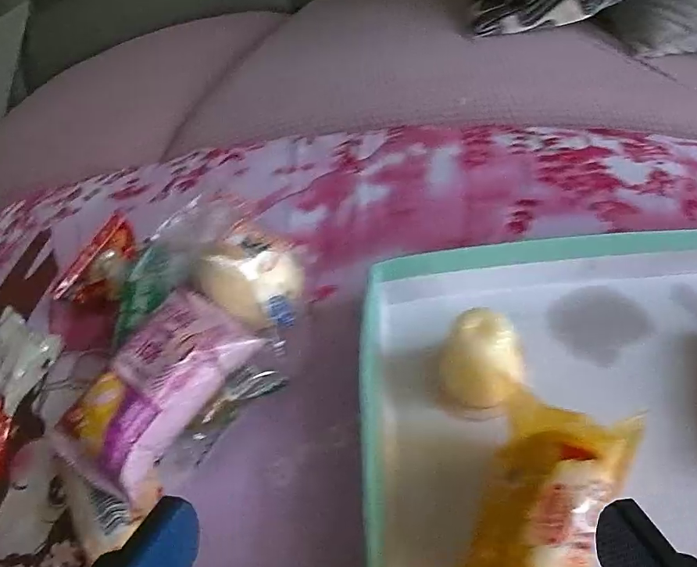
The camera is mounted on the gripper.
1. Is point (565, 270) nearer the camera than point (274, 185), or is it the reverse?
Point (565, 270).
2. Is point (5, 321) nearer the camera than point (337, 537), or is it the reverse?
Point (337, 537).
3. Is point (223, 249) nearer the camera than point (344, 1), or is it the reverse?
Point (223, 249).
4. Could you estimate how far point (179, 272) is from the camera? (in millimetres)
245 mm.
